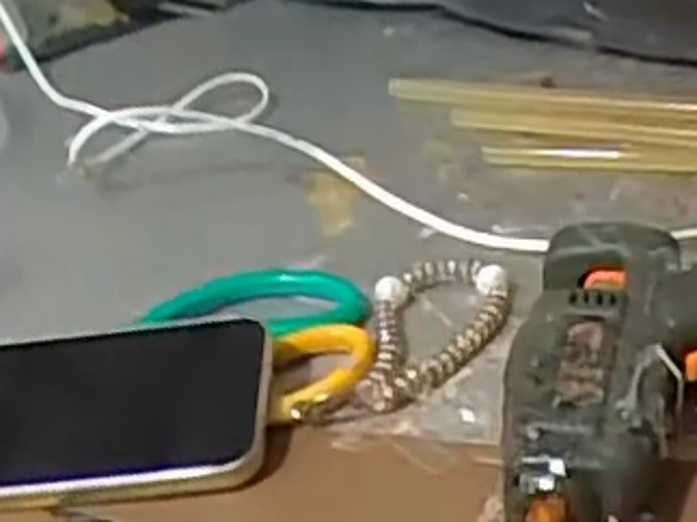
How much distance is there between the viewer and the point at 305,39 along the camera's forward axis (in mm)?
782

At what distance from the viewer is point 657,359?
396 mm

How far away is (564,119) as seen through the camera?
25.50 inches

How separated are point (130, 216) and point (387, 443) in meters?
0.228

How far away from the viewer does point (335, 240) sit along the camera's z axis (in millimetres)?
590

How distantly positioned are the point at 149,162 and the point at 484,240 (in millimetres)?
202

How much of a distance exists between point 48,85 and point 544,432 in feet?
1.675

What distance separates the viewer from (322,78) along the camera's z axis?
2.396 ft

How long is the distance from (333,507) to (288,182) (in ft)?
0.849

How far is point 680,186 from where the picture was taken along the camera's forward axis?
0.579m

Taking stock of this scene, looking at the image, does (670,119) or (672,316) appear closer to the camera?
(672,316)

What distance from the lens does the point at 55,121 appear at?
74.1cm

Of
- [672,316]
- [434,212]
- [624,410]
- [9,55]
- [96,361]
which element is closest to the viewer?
[624,410]

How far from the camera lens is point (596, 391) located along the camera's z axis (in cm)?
37.8

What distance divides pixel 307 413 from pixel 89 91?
366 millimetres

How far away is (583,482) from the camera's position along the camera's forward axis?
0.354m

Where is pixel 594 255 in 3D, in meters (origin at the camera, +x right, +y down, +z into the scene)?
(0.093, -0.002, 0.469)

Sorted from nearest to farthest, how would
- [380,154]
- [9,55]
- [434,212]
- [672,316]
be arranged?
1. [672,316]
2. [434,212]
3. [380,154]
4. [9,55]

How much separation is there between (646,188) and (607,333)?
20.0 centimetres

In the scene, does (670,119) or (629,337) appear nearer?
(629,337)

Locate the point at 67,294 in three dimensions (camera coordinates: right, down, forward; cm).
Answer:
(-12.7, 1.5, 57.7)

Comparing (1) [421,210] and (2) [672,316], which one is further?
(1) [421,210]

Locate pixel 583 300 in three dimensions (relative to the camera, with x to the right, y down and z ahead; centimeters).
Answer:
(8.1, 1.4, 42.7)
